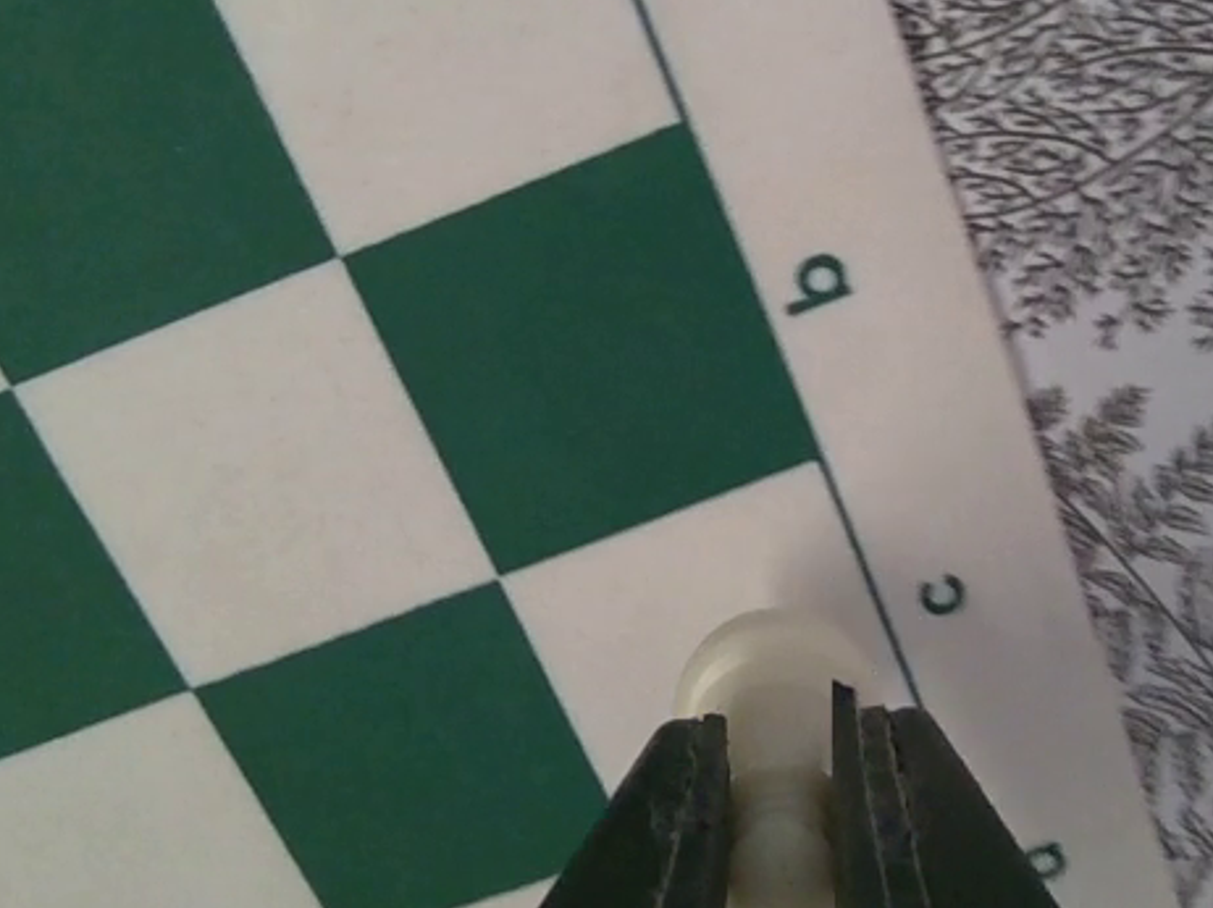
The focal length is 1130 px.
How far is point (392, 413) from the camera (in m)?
0.115
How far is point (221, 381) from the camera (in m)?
0.114
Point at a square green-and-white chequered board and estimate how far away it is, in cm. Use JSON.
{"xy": [326, 329], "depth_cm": 11.3}
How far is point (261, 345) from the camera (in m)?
0.113
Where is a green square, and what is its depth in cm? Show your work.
Position in the image: (565, 316)
Edge pixels: (516, 188), (648, 517)
Apparent size = sqrt((648 - 516)^2 + (517 - 188)^2) = 354 px
Actual size ≈ 3.6 cm
Distance from the camera = focal length * actual size / apparent size = 1130 * 3.6 / 354 = 11.5 cm
